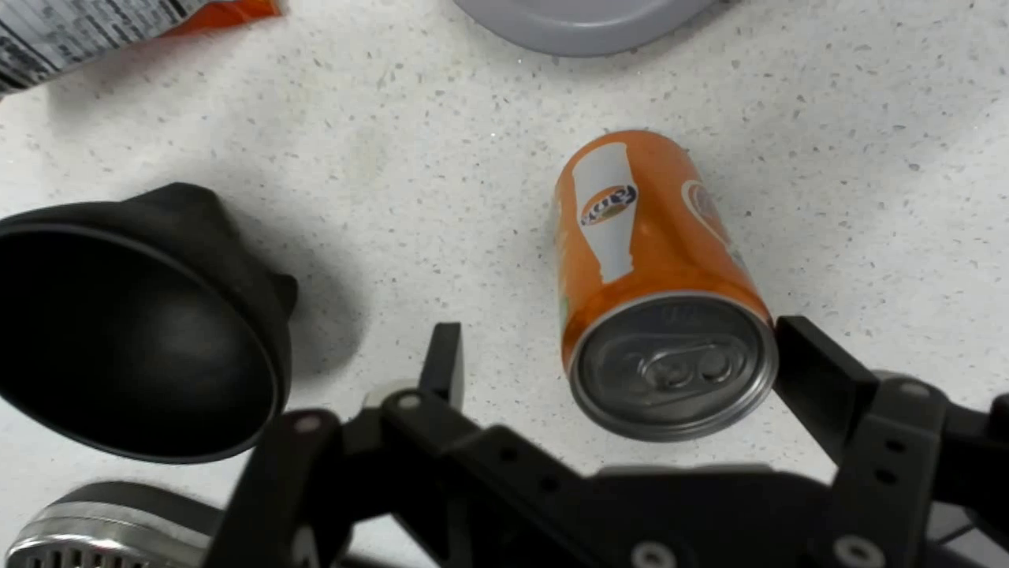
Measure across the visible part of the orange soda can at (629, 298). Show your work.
Actual size ≈ 5.1 cm
Opposite edges: (561, 333), (730, 247)
Size in the image = √((730 − 561)² + (333 − 247)²) = 190 px
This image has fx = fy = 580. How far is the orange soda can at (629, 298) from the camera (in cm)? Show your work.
Distance from the camera = focal length × actual size / size in the image = 580 × 5.1 / 190 = 15.6 cm
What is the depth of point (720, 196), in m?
0.234
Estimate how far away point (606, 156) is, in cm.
20.2
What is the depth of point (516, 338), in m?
0.284
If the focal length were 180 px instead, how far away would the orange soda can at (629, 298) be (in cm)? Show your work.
Distance from the camera = focal length × actual size / size in the image = 180 × 5.1 / 190 = 4.8 cm
